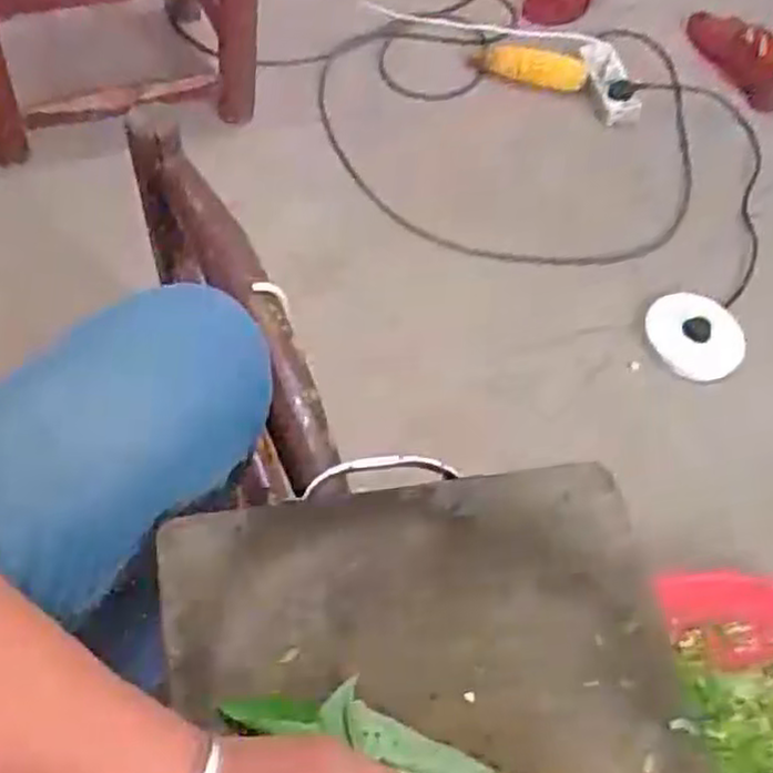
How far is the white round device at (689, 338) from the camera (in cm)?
105.8
